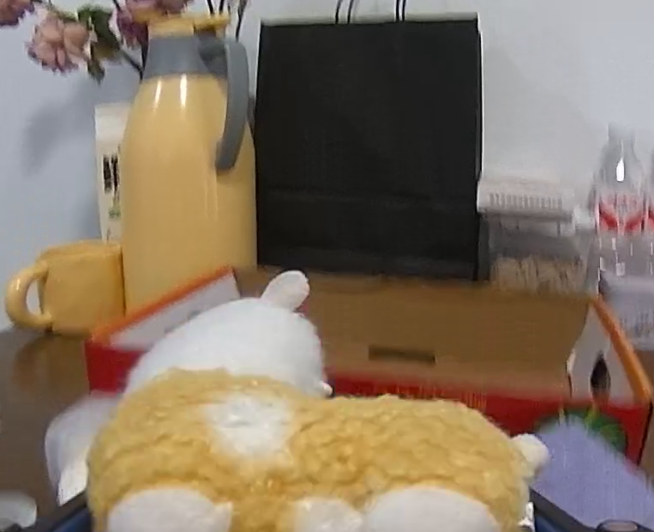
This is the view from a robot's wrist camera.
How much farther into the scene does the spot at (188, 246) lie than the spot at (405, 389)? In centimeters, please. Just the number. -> 27.8
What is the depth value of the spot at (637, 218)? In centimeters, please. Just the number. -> 65.8
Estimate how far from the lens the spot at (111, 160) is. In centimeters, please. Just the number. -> 68.7
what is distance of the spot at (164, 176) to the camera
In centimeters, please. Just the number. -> 58.3
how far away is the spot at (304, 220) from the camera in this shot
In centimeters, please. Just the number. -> 71.2
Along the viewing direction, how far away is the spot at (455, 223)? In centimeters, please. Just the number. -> 65.5
